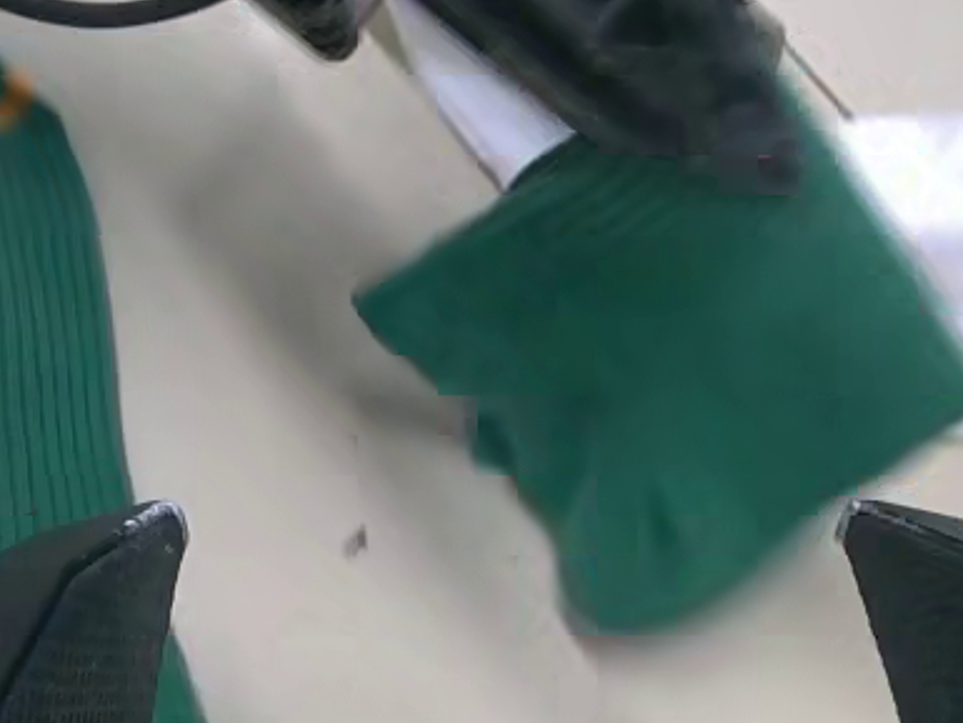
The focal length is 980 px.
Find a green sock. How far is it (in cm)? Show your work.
Pixel: (691, 358)
Opposite edges: (545, 160), (804, 517)
Size in pixels = √((804 − 545)² + (517 − 160)²) = 441 px
True size ≈ 8.0 cm
Distance = focal length × true size / size in pixels = 980 × 8.0 / 441 = 17.8 cm
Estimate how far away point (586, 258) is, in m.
0.171
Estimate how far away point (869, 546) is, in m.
0.099
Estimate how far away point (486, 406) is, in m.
0.205
